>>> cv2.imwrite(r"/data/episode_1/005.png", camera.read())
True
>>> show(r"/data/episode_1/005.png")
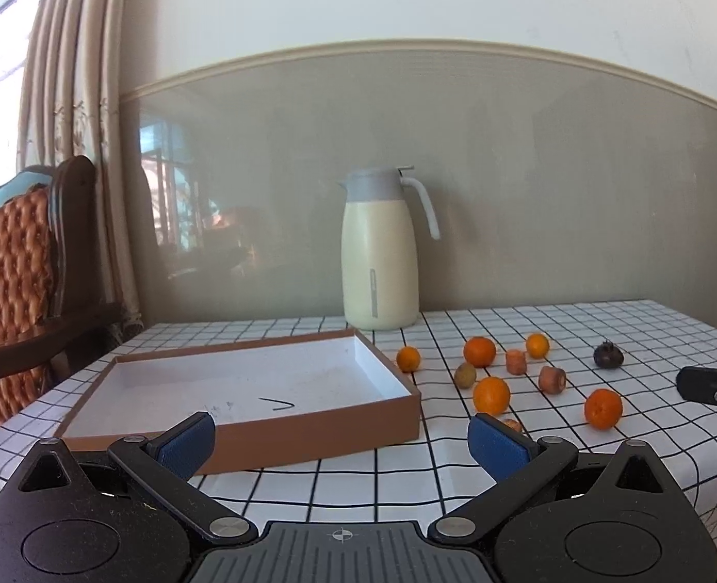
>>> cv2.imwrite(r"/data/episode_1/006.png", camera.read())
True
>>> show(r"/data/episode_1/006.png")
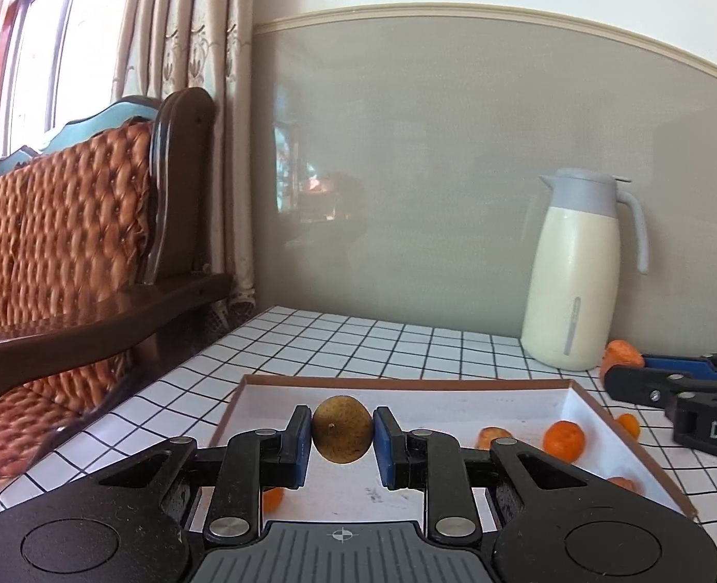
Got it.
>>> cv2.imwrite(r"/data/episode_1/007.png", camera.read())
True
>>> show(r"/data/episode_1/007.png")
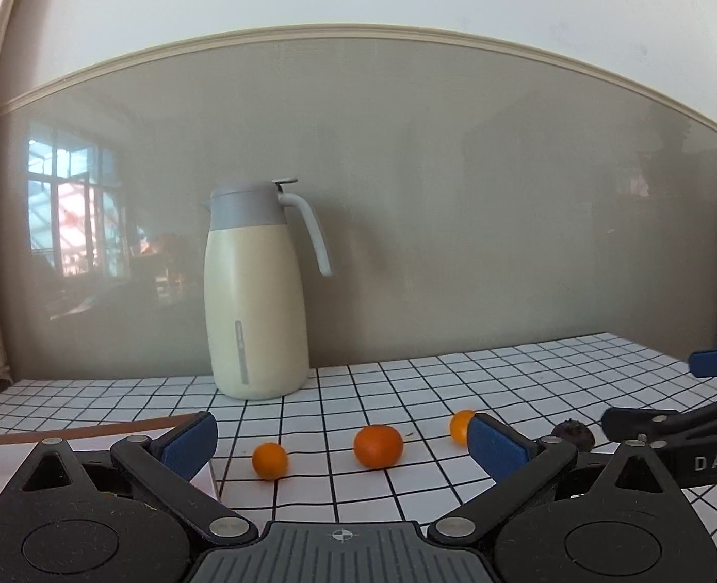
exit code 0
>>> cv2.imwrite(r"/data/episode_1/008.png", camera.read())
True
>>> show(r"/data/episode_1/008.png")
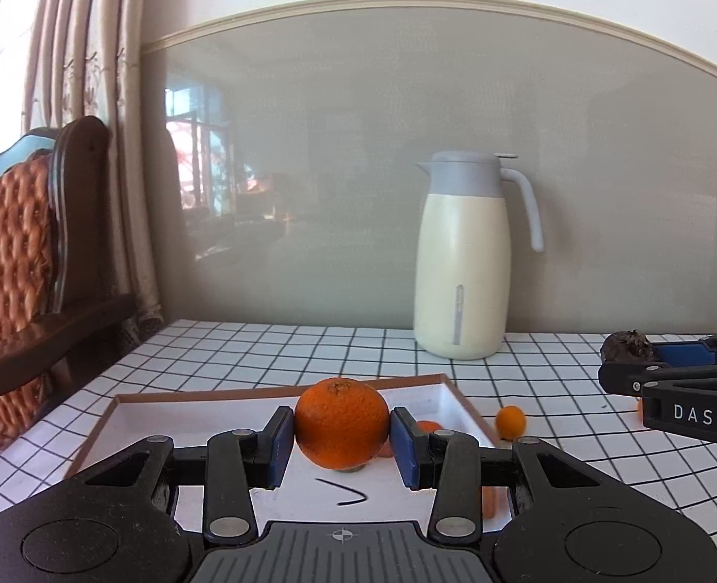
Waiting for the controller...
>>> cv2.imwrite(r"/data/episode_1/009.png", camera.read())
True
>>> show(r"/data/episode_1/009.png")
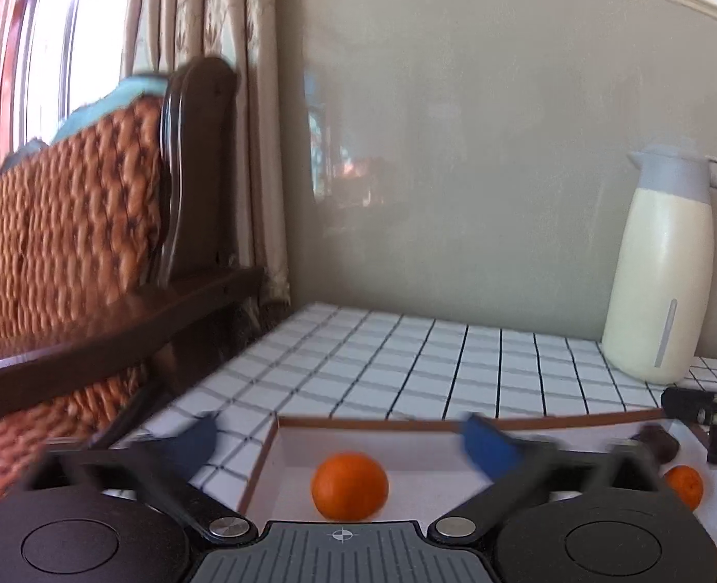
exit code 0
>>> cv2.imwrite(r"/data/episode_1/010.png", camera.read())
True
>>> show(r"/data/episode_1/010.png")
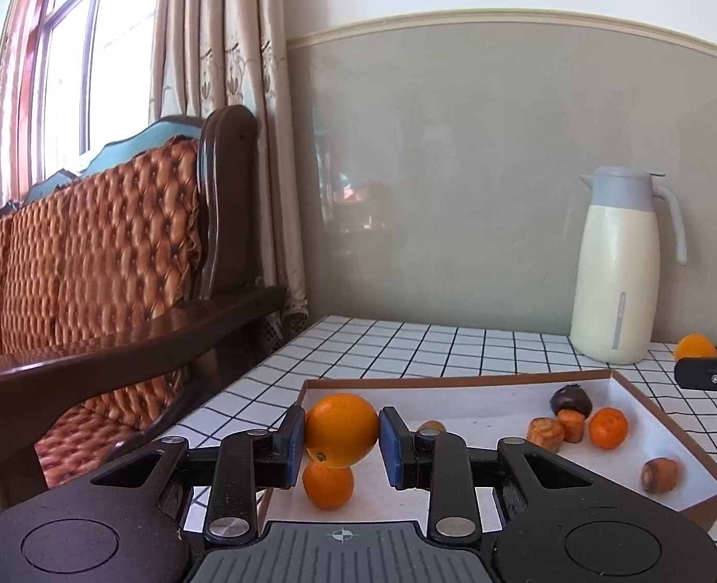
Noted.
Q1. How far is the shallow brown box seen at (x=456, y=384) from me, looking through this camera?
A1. approx. 13.9 inches

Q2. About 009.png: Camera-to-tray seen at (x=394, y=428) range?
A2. approx. 9.5 inches

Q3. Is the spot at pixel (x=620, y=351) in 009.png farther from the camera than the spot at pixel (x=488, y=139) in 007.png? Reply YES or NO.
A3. NO

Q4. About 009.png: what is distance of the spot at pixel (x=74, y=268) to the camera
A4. approx. 20.1 inches

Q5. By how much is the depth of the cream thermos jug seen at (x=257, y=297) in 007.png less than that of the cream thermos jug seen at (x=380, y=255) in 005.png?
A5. 7.0 inches

